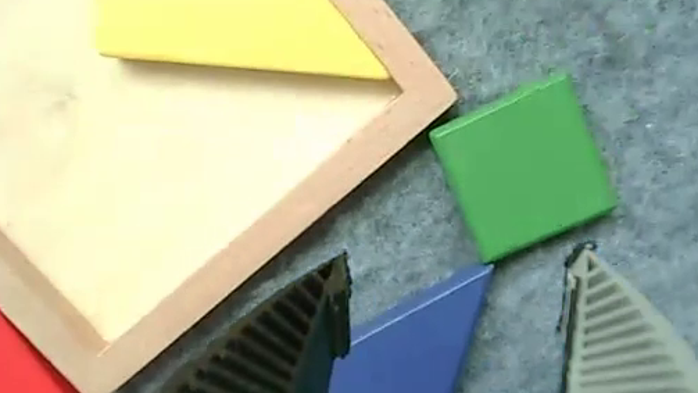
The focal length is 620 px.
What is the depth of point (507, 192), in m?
0.149
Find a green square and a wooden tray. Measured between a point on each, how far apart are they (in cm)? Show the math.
Green square: at (528, 175), depth ≈ 14.8 cm
Wooden tray: at (117, 192), depth ≈ 15.8 cm
Gap in the image plane ≈ 10.1 cm
Depth gap = 15.8 - 14.8 = 1.0 cm
Straight-line distance = √(gap in the image plane² + depth gap²) = √(10.1² + 1.0²) = 10.1 cm
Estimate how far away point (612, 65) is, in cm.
15.2
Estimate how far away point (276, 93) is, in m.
0.154
